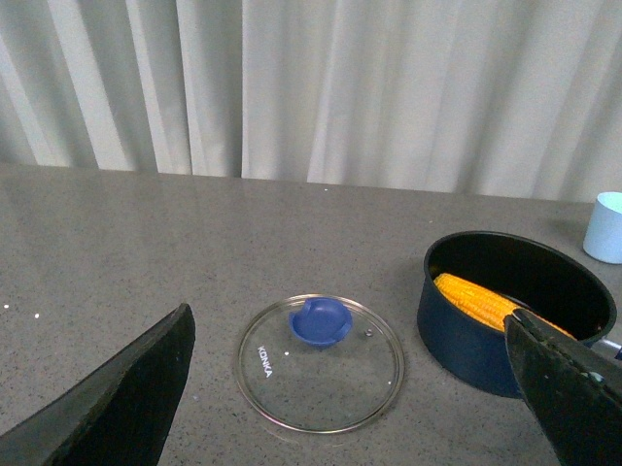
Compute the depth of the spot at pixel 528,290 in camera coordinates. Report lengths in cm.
The depth is 44.9 cm.
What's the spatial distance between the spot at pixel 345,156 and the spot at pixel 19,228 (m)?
It comes to 0.552 m.
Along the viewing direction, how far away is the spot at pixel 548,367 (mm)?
83 mm from the camera.
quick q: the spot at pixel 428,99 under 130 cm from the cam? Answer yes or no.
Yes
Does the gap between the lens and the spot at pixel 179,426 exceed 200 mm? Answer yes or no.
Yes
